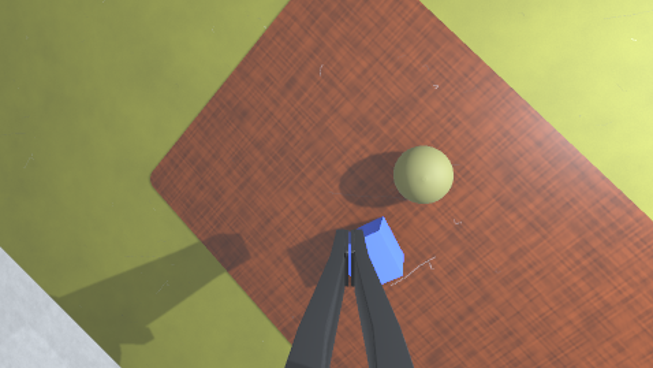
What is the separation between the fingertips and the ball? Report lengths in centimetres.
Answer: 6.2 centimeters
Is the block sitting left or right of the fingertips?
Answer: right
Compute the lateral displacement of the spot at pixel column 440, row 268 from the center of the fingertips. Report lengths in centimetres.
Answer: right by 7.0 centimeters
